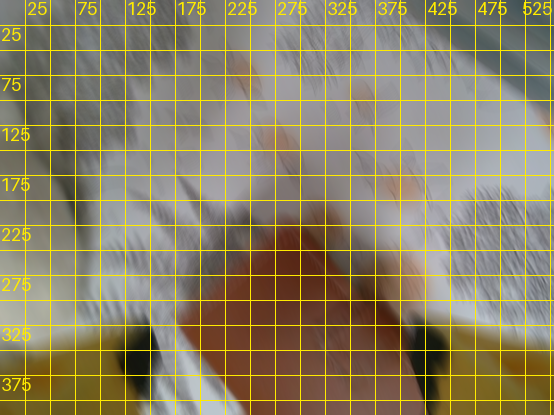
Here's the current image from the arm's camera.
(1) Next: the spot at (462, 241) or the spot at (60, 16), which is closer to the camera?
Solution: Closer: the spot at (462, 241)
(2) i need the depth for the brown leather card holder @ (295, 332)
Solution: The camera is 13.1 cm from the brown leather card holder @ (295, 332).
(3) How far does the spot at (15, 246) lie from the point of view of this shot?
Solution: Around 12.7 cm.
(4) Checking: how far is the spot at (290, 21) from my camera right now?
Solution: Its depth is about 14.8 cm.
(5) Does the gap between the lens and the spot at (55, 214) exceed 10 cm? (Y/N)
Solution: Y
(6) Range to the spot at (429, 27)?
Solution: Looks like 13.6 cm.
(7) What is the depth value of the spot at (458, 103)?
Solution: Depth: 13.5 cm.
